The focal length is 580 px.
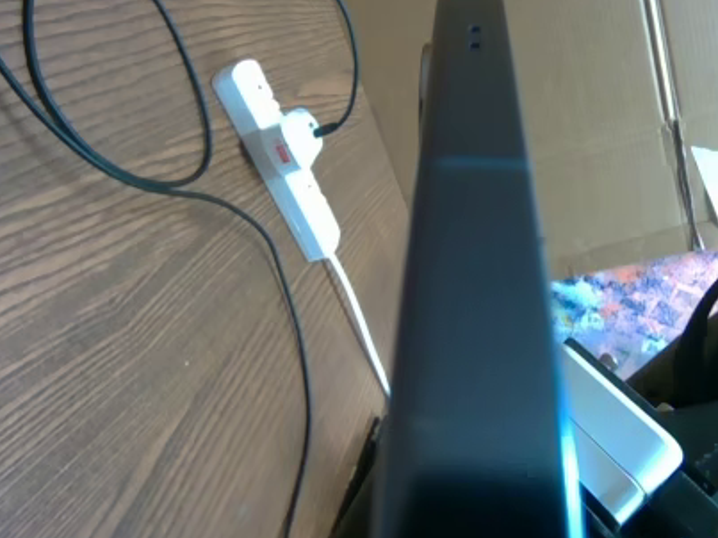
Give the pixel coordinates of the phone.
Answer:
(478, 307)

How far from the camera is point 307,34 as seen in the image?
0.771 metres

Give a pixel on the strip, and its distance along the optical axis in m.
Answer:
[280,148], 0.547 m

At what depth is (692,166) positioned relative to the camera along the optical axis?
826 millimetres

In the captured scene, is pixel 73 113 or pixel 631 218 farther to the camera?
pixel 631 218

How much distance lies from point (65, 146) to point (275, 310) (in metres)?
0.230

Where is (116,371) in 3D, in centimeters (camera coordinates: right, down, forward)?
(-14.6, 6.3, 37.1)

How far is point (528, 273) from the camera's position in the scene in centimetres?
5.9

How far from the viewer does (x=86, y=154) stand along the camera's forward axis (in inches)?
15.12

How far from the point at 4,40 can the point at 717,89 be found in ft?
2.743

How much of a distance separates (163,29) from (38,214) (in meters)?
0.221

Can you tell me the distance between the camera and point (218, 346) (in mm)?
462

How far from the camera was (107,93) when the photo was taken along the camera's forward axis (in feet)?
1.379

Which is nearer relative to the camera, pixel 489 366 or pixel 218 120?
pixel 489 366

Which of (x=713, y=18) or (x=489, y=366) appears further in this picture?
(x=713, y=18)

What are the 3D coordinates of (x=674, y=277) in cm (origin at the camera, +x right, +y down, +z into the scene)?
(52.7, 1.4, 91.3)

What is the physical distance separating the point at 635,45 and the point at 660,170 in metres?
0.190

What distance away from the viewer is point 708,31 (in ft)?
2.448

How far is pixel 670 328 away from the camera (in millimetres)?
952
